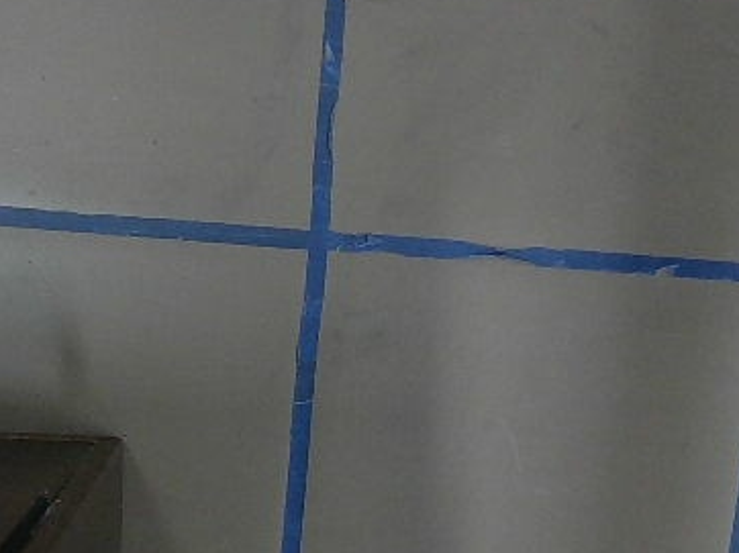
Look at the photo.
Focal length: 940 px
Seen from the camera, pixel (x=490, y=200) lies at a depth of 49.1 cm.
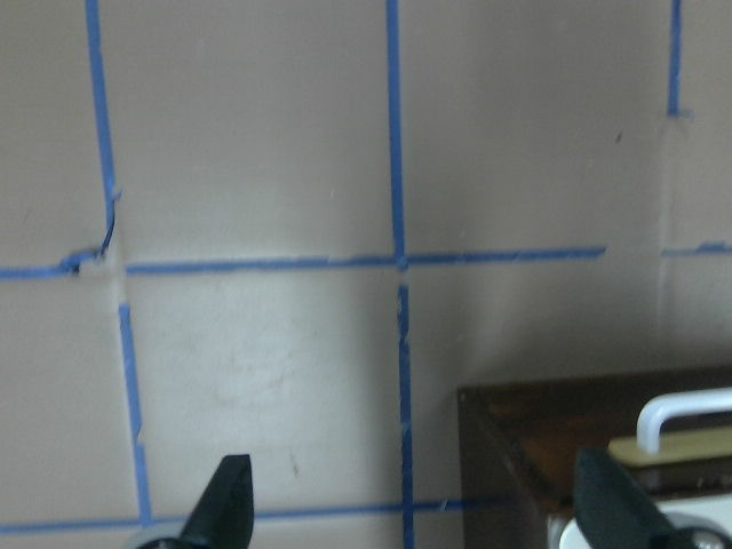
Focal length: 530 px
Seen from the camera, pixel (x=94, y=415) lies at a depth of 46.2 cm.
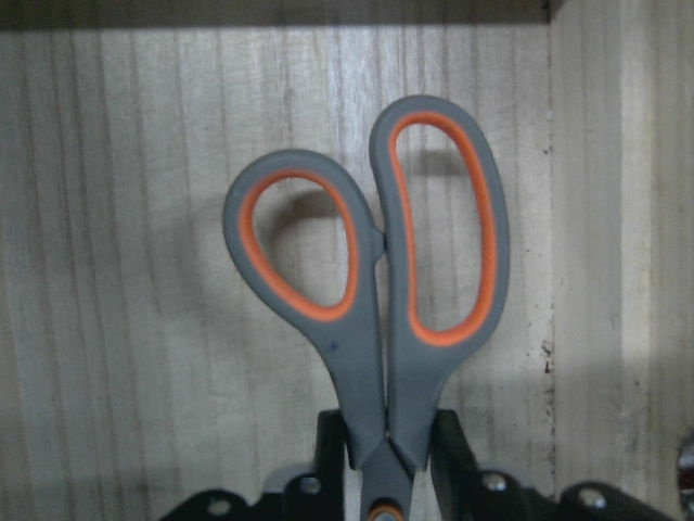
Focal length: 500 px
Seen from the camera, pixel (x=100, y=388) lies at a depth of 16.5 cm.
